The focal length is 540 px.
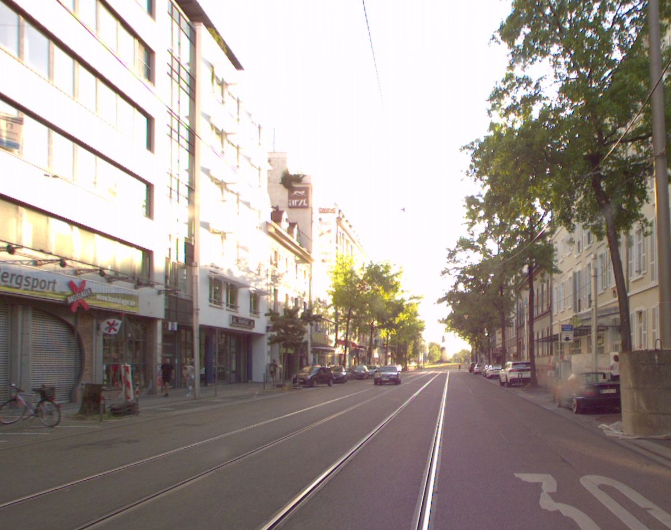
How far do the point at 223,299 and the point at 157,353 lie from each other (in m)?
8.32

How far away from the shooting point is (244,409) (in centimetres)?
1872

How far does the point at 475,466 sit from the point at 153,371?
2244 cm

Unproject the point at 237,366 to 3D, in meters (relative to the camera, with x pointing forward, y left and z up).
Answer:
(40.04, 6.70, -7.25)

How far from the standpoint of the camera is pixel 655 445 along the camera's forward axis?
8.81 metres

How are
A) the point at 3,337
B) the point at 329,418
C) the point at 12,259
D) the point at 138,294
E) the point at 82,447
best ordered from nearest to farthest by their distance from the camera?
the point at 82,447 → the point at 329,418 → the point at 12,259 → the point at 3,337 → the point at 138,294

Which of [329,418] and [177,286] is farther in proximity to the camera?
[177,286]

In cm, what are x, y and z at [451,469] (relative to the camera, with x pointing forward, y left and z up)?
(709, -163, -280)

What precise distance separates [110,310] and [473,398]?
15.2 metres

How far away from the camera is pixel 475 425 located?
39.9 ft

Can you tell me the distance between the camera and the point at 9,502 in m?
6.31

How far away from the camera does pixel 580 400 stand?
50.1 feet

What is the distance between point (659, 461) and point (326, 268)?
46.5 metres

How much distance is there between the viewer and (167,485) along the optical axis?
22.0ft

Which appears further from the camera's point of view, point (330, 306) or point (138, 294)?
point (330, 306)

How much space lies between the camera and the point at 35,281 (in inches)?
792

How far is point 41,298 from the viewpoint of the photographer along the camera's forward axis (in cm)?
2032

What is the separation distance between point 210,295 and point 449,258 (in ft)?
76.9

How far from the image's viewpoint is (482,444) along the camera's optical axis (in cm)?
909

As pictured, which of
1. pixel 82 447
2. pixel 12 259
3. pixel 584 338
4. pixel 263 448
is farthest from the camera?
pixel 584 338

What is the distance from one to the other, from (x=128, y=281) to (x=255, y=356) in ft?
58.5

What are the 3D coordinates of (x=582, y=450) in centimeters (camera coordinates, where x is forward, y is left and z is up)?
(839, -424, -310)
